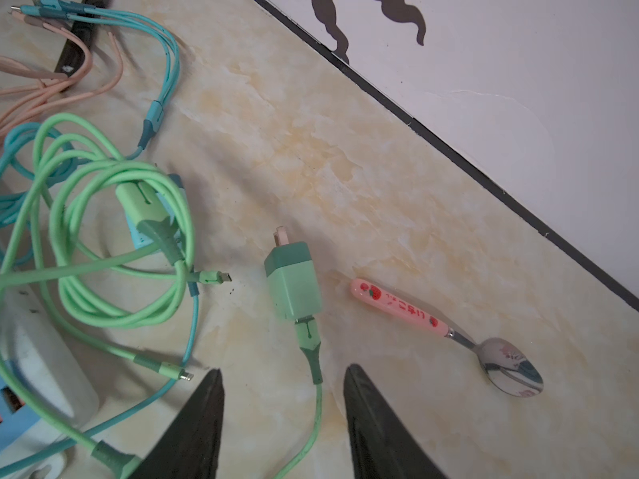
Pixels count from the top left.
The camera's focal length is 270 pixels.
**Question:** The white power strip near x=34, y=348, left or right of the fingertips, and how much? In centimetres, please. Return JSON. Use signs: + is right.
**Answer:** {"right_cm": -13.4}

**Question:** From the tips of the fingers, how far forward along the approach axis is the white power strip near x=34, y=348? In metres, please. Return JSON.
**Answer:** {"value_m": 0.038}

